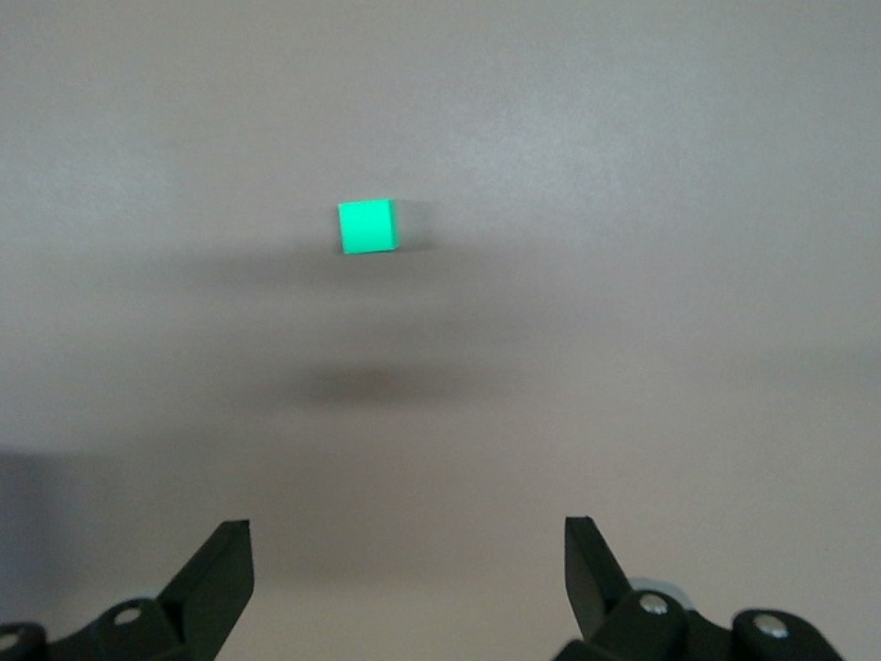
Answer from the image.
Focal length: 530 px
**I want to know the distance between the gripper fingertips and the green cube. A rough figure will do. Don't use digits.**
two hundred forty-seven millimetres

